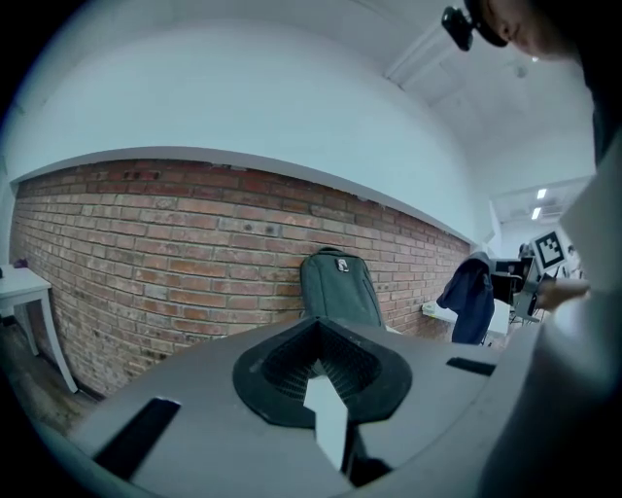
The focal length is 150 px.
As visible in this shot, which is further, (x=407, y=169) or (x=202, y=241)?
(x=407, y=169)

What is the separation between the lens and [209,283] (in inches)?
18.49

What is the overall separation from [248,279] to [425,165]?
1.23m

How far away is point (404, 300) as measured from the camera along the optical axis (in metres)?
0.83

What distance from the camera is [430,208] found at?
0.76 m

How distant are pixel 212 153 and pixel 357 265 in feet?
2.23

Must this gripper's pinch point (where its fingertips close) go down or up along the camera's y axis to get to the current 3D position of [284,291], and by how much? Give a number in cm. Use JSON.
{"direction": "down", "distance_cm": 12.5}

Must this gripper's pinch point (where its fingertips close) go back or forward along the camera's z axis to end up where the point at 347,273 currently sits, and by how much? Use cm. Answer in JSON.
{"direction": "forward", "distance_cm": 41.9}

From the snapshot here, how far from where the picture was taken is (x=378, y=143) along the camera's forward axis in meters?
0.60

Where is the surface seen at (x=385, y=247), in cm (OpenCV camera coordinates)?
(41.0, 0.2, 77.9)

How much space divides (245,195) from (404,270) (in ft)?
3.20

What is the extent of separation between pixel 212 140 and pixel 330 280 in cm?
61.1

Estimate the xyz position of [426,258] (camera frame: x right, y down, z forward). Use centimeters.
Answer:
(85.5, 8.3, 94.3)

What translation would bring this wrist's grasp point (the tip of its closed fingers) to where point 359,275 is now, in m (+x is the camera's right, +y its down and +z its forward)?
(0.164, 0.053, 0.416)

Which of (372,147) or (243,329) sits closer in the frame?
(243,329)

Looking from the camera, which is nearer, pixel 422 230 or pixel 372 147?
pixel 372 147

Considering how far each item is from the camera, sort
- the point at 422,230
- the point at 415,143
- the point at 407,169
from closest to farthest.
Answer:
the point at 407,169 < the point at 415,143 < the point at 422,230

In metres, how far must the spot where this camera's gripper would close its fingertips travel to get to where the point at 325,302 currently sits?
0.32

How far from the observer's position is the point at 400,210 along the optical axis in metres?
0.77

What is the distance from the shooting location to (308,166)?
47.8cm

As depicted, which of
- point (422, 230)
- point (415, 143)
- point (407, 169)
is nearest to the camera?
point (407, 169)

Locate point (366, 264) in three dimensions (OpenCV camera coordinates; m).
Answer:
(0.278, 0.087, 0.726)

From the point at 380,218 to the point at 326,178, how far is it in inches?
16.34

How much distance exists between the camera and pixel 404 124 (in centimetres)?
71.9

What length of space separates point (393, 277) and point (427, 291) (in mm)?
465

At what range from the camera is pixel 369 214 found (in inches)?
29.46

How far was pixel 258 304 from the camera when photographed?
0.53m
